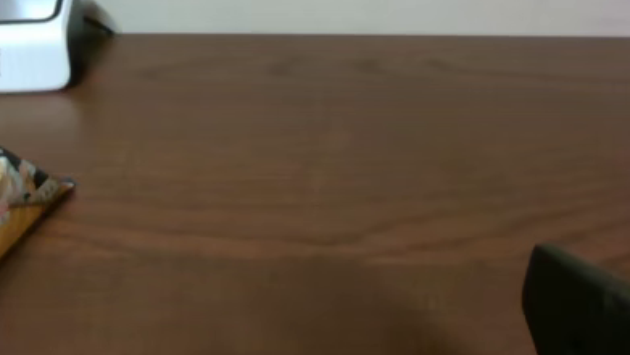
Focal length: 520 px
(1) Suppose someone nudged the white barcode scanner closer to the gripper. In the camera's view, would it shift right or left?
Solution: right
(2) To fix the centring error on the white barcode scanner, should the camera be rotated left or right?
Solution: left
